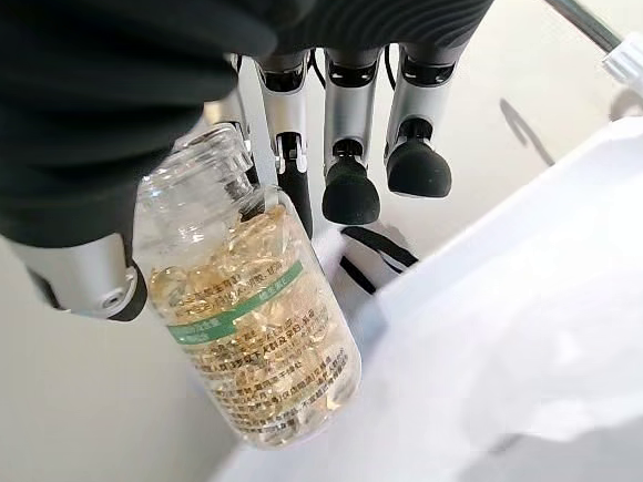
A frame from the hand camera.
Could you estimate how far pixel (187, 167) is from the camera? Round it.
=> 8 cm
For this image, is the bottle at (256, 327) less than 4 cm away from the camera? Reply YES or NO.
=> NO
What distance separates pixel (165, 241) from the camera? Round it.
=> 8 cm
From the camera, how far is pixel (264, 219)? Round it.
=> 9 cm
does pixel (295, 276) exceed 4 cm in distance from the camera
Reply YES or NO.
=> YES
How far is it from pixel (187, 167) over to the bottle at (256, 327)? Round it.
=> 4 cm
